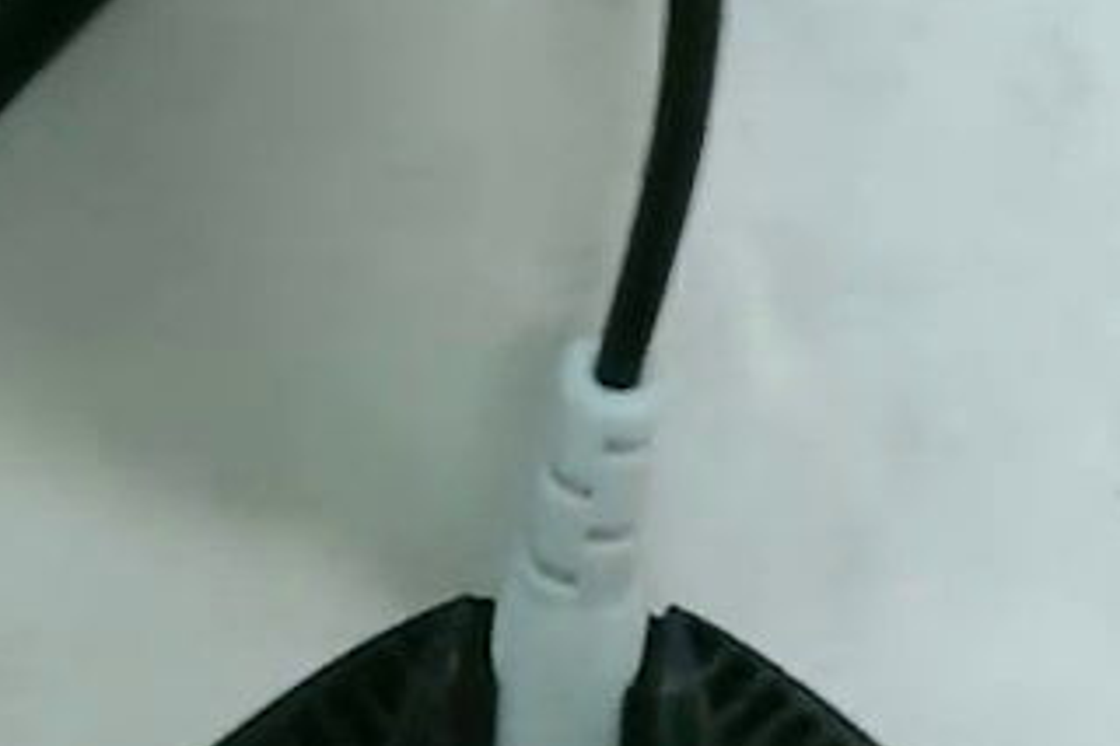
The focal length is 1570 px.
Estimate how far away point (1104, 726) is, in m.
0.141
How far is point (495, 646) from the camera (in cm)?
12.6
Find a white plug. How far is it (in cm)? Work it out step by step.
Location: (568, 618)
Endpoints: (499, 611), (644, 634)
Size in pixels = √((644 − 499)² + (634 − 611)²) = 147 px
Real size ≈ 1.2 cm
Depth = focal length × real size ÷ size in pixels = 1570 × 1.2 ÷ 147 = 12.8 cm
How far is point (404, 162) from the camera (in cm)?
11.0
